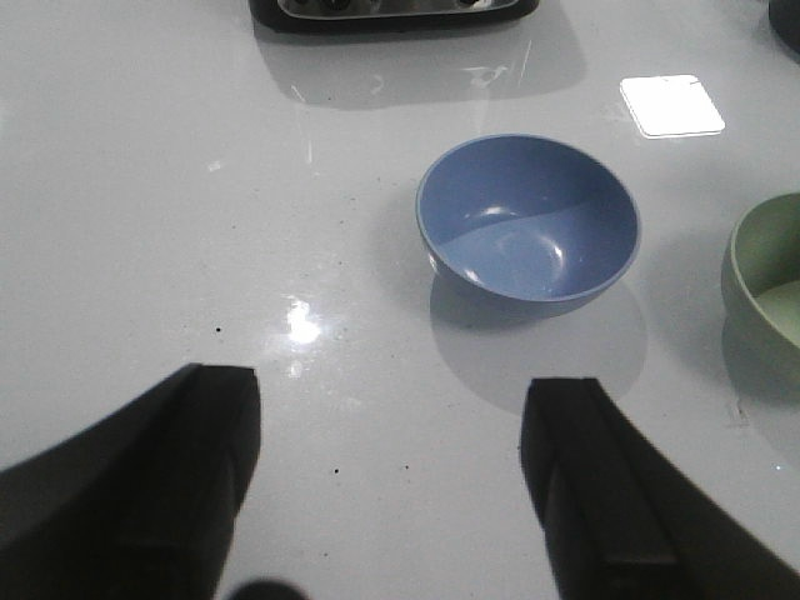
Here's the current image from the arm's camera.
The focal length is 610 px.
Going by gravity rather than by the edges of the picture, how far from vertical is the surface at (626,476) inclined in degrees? 57 degrees
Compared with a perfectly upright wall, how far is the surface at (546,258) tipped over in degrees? 88 degrees
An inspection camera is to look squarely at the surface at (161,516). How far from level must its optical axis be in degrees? 61 degrees
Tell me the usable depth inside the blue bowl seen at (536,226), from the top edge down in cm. 5.3 cm
